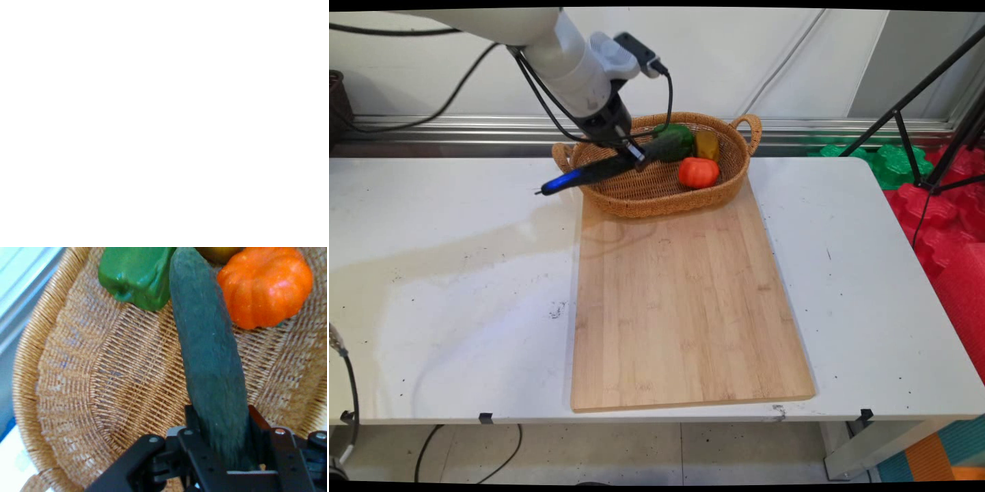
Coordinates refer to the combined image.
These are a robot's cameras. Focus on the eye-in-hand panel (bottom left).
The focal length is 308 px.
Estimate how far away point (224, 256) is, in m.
0.312
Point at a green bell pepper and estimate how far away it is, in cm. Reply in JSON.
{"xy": [134, 272], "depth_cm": 29.4}
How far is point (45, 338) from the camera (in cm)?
31.8
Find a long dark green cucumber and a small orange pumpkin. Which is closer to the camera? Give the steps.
Long dark green cucumber: at (212, 364), depth ≈ 16.2 cm
Small orange pumpkin: at (266, 285), depth ≈ 26.3 cm
Comparison: 16.2 < 26.3
Answer: long dark green cucumber
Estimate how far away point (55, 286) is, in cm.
31.5
